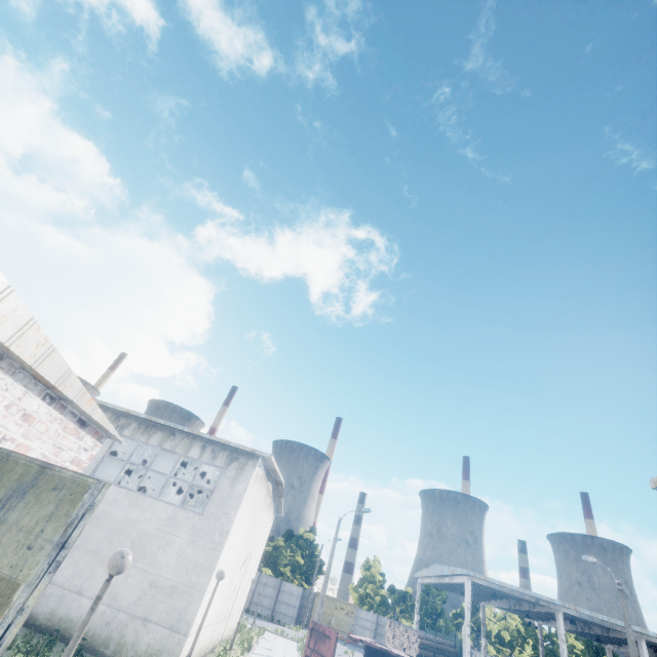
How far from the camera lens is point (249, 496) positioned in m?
16.2

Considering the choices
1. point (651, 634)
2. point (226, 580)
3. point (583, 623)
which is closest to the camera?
point (226, 580)

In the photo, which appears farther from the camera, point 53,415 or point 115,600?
point 115,600

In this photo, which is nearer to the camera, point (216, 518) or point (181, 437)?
point (216, 518)

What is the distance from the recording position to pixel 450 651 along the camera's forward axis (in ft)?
86.1

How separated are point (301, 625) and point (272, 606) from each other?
4.18 meters

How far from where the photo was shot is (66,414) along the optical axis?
5570mm

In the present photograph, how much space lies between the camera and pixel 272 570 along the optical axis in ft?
136

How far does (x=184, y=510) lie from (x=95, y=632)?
14.6ft

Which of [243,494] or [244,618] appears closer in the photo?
[243,494]

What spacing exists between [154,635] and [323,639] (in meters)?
7.47

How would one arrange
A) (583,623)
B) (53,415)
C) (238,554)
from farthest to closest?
(583,623) > (238,554) > (53,415)

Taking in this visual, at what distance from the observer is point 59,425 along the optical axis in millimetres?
5484

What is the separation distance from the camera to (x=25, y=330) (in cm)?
427

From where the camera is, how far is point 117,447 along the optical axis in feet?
90.4

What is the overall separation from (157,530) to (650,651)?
45.7 m

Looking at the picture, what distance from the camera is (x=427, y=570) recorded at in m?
33.6

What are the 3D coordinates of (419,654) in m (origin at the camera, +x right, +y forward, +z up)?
(6.67, 24.12, -23.94)

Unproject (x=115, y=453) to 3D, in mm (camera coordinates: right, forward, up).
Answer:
(-18845, 29062, -11035)

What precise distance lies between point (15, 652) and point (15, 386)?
990cm

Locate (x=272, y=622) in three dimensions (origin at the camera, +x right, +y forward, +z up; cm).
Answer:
(-615, 3612, -3234)

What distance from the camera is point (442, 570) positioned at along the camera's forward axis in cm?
3002

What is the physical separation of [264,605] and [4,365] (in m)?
46.0
